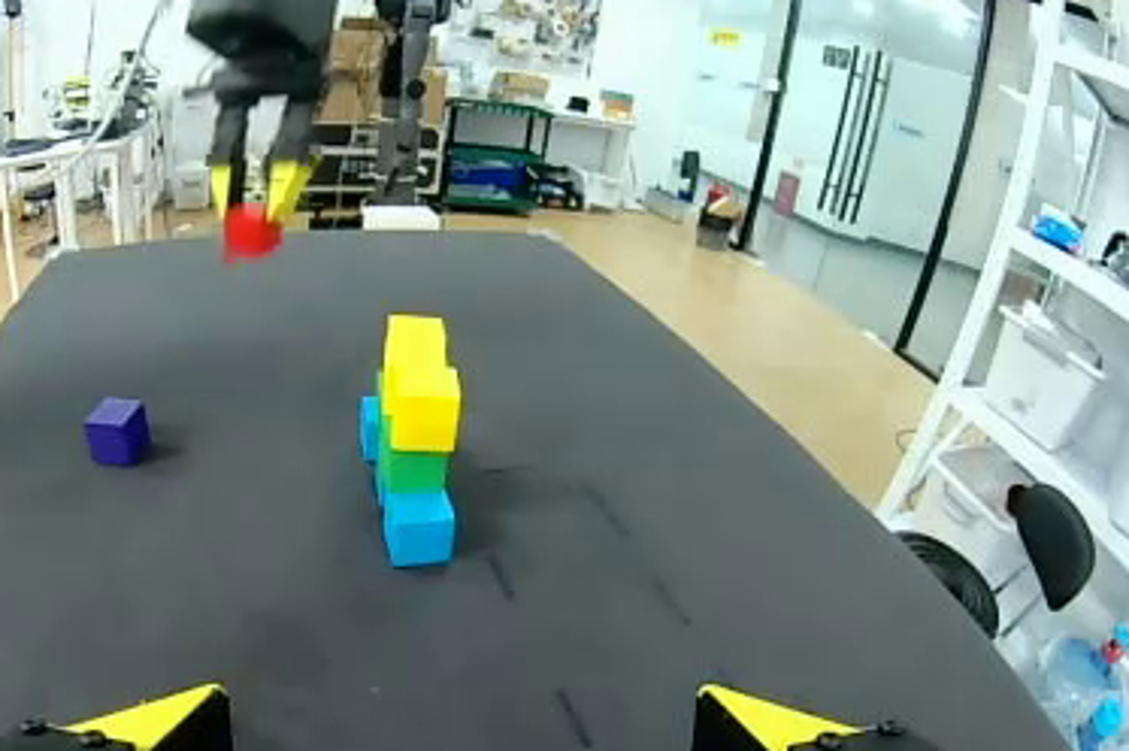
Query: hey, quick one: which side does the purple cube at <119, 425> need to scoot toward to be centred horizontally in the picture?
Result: right
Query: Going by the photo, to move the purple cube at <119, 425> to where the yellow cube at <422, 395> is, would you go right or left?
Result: right
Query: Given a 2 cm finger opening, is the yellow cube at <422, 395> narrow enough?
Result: no
